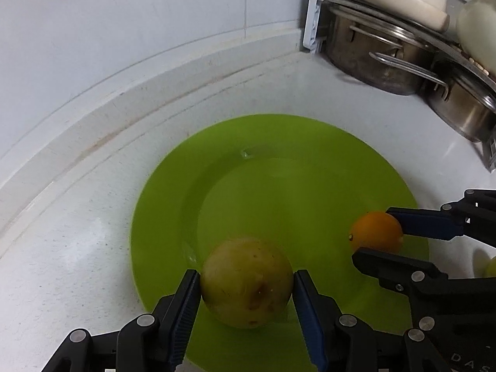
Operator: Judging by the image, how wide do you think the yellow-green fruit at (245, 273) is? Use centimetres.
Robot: About 4.3 cm.
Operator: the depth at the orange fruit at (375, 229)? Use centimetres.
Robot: 13.4 cm or so.
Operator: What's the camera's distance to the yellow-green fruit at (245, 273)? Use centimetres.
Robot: The yellow-green fruit at (245, 273) sits about 9.9 cm away.
